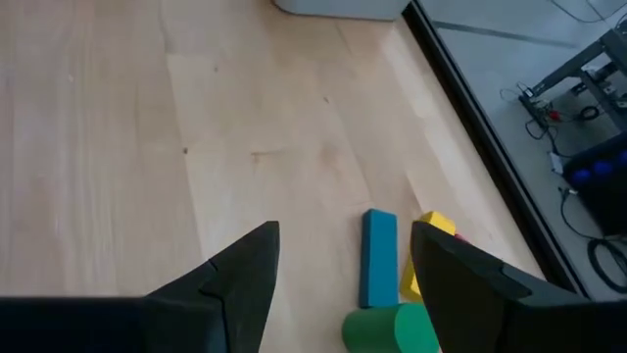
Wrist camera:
After a quarter turn clockwise of the image, which of the green cylinder @ (392,328) or the blue bar @ (379,257) lies closer to the right edge?

the blue bar

Looking from the bottom of the picture upward, is the blue bar @ (379,257) seen earlier than the green cylinder @ (392,328)?

no

